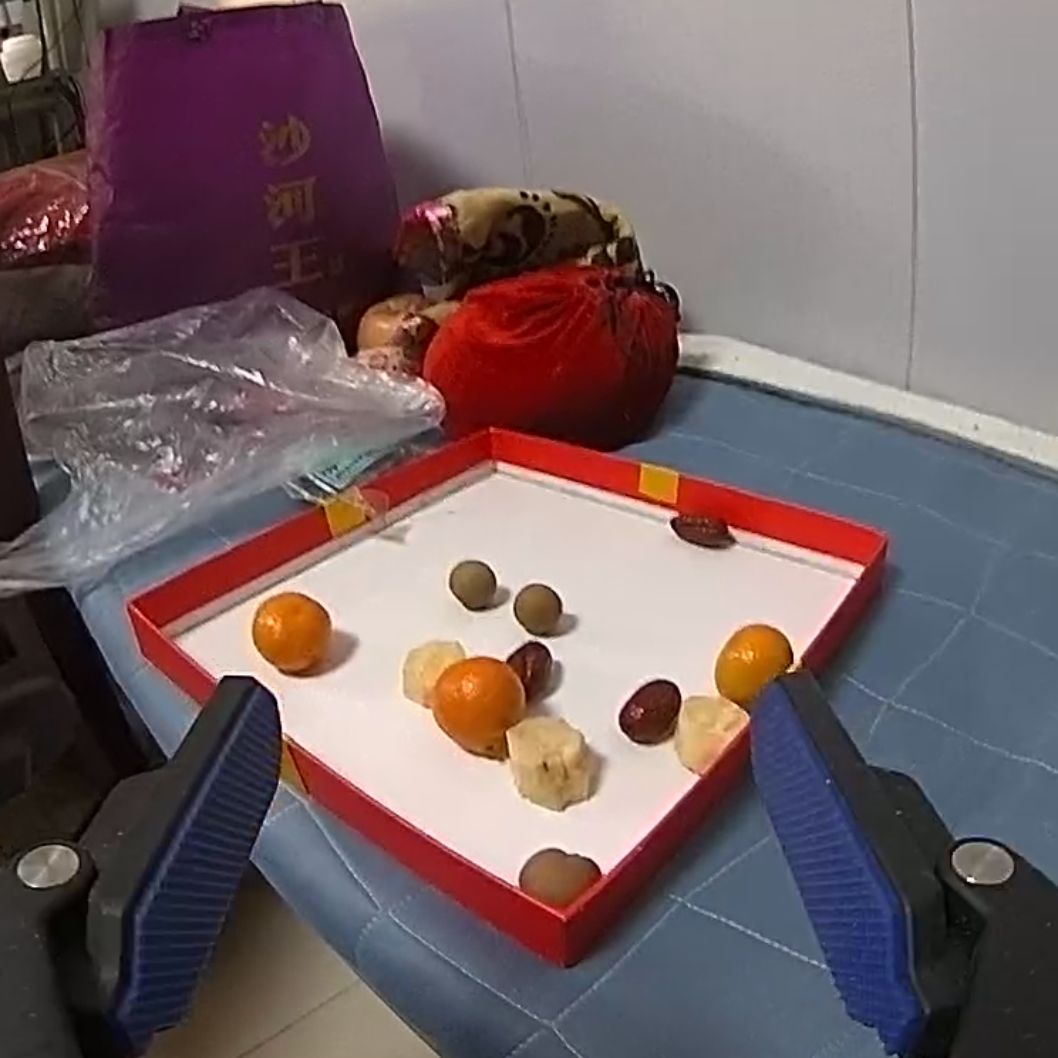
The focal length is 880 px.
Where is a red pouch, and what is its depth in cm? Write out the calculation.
Location: (569, 351)
Edges: (431, 343), (675, 364)
Span in pixels = √((675 − 431)² + (364 − 343)²) = 245 px
True span ≈ 16.2 cm
Distance = focal length × true span / span in pixels = 880 × 16.2 / 245 = 58.2 cm
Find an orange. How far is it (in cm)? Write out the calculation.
Location: (474, 697)
Edges: (456, 741), (499, 661)
Span in pixels = √((499 − 456)² + (741 − 661)²) = 91 px
True span ≈ 3.3 cm
Distance = focal length × true span / span in pixels = 880 × 3.3 / 91 = 31.9 cm
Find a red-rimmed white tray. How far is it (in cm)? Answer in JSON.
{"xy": [569, 518], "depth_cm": 48.0}
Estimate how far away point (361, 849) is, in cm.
28.0
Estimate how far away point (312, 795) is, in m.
0.30
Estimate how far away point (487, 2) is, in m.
0.73
